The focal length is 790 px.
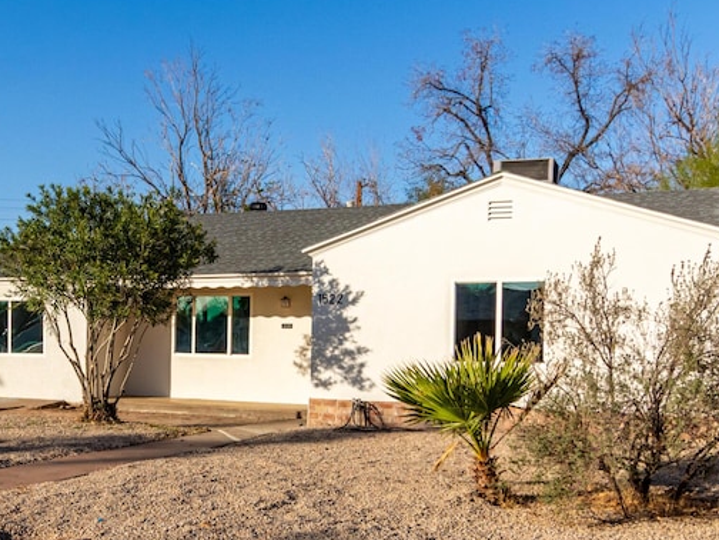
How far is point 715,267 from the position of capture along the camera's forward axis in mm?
6736

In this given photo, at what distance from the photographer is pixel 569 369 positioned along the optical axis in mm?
6971

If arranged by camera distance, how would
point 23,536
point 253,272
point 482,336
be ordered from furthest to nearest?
point 253,272, point 482,336, point 23,536

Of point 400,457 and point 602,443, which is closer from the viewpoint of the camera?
point 602,443

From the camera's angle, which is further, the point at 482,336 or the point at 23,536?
the point at 482,336

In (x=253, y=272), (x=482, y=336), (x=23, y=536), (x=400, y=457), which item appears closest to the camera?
(x=23, y=536)

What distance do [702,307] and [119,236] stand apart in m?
8.50

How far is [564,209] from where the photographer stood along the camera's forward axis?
38.6ft

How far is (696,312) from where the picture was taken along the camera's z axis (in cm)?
651

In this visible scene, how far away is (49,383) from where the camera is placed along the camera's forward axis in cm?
1661

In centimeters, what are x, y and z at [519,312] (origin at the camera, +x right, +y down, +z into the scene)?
(240, 63, 1178)

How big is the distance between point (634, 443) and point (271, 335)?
33.2 feet

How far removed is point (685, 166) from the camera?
21306 mm

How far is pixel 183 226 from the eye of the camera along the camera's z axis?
12970 millimetres

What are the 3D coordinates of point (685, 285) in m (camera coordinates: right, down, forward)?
(2.79, 0.13, 6.77)

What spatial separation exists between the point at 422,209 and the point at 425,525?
22.2ft

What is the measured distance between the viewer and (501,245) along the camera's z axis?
39.6 ft

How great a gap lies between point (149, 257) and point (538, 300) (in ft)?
22.2

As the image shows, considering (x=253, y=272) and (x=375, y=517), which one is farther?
(x=253, y=272)

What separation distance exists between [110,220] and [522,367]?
24.5 ft

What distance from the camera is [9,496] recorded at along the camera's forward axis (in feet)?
24.5

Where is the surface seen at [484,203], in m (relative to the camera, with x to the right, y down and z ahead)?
(1.93, -1.03, 12.21)

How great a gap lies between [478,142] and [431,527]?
27271mm
